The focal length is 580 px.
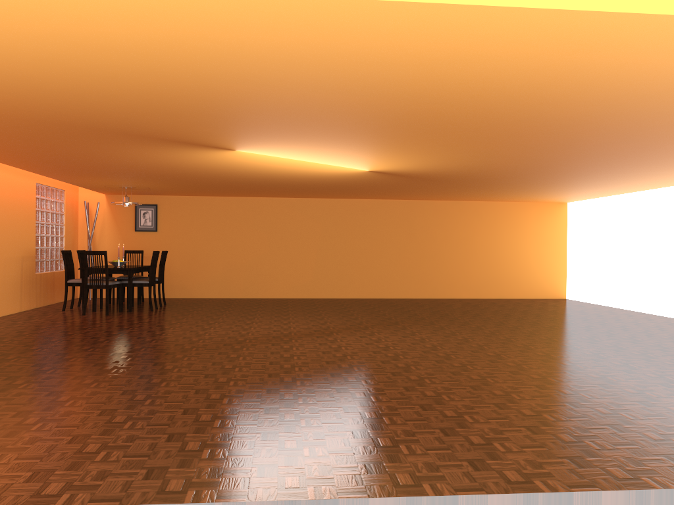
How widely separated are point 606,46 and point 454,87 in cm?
82

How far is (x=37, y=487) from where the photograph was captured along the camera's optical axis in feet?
6.80

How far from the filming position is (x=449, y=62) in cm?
267

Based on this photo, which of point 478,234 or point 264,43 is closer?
point 264,43

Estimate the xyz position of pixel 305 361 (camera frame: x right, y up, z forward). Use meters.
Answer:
(-0.24, -0.83, 4.40)

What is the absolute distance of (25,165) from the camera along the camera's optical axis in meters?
6.23

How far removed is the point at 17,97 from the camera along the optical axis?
337 centimetres

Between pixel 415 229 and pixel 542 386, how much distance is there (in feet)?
21.6

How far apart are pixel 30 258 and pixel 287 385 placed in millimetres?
5676

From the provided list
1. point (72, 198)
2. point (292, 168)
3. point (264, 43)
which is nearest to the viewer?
point (264, 43)

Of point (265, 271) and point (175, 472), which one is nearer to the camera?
point (175, 472)

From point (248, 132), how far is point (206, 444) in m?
2.49

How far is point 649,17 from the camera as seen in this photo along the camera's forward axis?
6.98ft

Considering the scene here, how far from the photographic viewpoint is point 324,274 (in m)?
10.0

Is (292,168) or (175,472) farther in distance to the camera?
(292,168)

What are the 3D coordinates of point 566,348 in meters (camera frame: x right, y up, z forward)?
(2.02, -0.84, 5.15)

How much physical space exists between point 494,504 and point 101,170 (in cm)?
586

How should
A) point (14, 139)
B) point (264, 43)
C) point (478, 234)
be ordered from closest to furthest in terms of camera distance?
point (264, 43), point (14, 139), point (478, 234)

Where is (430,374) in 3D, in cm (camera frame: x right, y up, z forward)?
(64, -84, 401)

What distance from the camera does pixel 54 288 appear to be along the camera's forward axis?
28.4ft

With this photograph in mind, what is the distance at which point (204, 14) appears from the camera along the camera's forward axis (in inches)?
84.4

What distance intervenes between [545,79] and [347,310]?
5.57 m

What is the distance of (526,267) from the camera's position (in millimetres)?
10334
